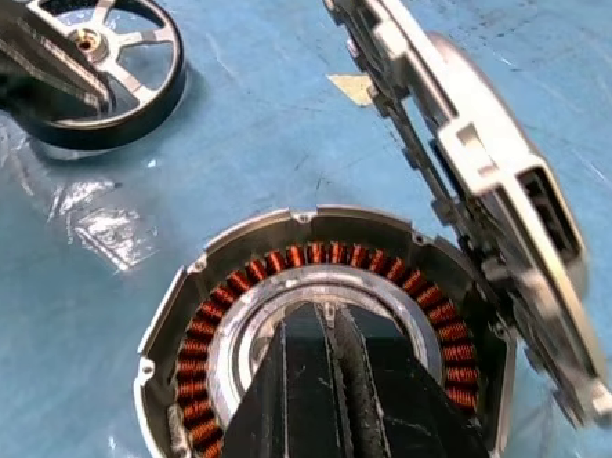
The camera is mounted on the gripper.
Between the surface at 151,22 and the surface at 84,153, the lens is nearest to the surface at 84,153.
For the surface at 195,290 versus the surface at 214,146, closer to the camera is the surface at 195,290.
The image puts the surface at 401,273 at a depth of 154 millimetres.
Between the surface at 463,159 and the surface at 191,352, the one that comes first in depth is the surface at 463,159.
